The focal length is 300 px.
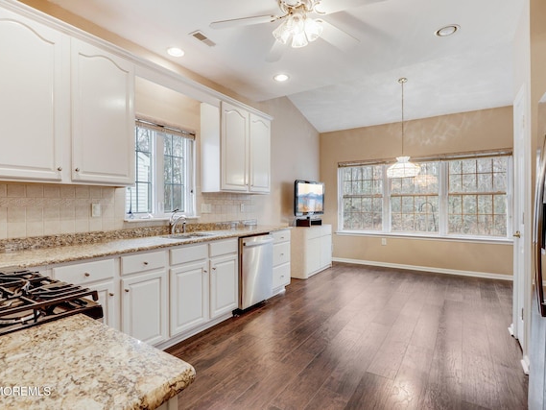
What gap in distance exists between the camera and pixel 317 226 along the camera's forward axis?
532 centimetres

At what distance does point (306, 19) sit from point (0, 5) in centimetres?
187

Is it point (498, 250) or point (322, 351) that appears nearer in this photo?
point (322, 351)

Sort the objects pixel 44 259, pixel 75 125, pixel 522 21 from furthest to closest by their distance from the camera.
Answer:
pixel 522 21 > pixel 75 125 > pixel 44 259

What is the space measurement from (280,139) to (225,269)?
280 centimetres

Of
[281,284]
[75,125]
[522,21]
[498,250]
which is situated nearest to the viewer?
[75,125]

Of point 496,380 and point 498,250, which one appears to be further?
point 498,250

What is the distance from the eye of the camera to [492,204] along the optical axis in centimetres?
503

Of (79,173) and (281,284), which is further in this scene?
(281,284)

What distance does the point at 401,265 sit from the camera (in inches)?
220

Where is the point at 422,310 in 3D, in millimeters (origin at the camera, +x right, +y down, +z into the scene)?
(1676, 1185, 3471)

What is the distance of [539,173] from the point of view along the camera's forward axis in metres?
1.43

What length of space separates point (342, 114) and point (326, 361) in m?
4.44

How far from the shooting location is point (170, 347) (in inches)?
98.2

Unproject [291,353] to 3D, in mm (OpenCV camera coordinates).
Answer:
(144, 1196, 2447)

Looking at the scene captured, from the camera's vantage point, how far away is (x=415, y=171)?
428 centimetres

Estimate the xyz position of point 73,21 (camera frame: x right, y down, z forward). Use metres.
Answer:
(-1.59, -1.46, 2.36)

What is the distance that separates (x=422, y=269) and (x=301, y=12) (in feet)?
15.6

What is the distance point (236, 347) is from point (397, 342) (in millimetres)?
1397

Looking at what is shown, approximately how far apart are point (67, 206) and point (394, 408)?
2.65m

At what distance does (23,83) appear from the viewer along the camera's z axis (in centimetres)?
182

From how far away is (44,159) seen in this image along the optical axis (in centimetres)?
193

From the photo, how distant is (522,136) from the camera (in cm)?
259
